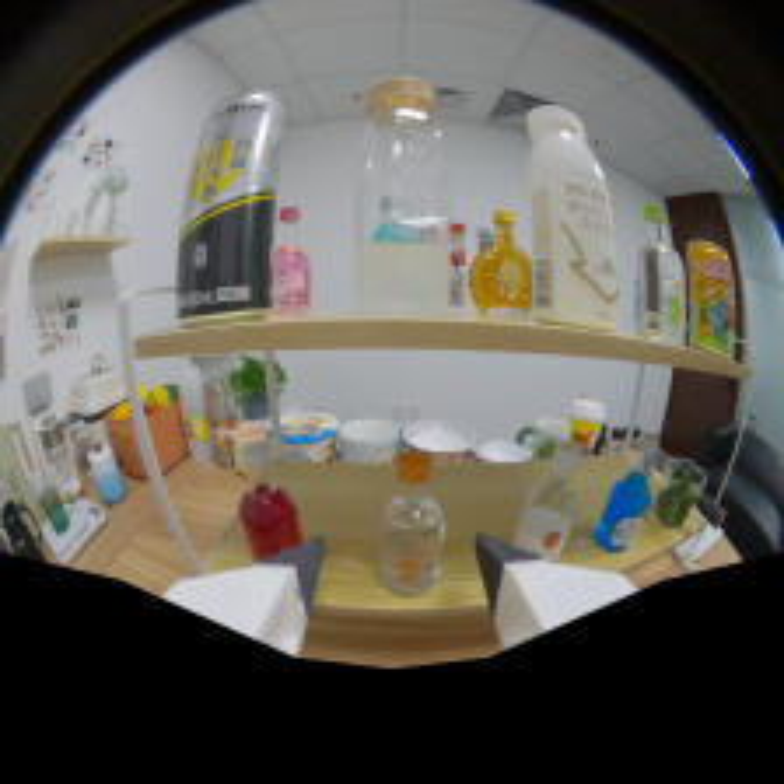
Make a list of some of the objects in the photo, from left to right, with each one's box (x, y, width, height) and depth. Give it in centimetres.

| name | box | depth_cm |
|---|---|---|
| black and silver can | [178, 91, 106, 235] | 11.2 |
| green potted plant | [228, 354, 59, 66] | 126.7 |
| red bottle | [238, 483, 63, 77] | 16.2 |
| pink bottle | [273, 206, 39, 106] | 22.5 |
| clear glass jar | [354, 77, 98, 238] | 11.0 |
| clear bottle with orange cap | [378, 452, 66, 143] | 15.3 |
| white bowl | [402, 420, 74, 42] | 59.6 |
| yellow liquor bottle | [469, 210, 63, 108] | 22.5 |
| white bowl | [476, 441, 56, 21] | 63.8 |
| clear bottle with white cap | [514, 441, 67, 119] | 16.0 |
| white yogurt bottle | [528, 105, 92, 227] | 11.3 |
| blue bottle | [595, 469, 56, 84] | 16.8 |

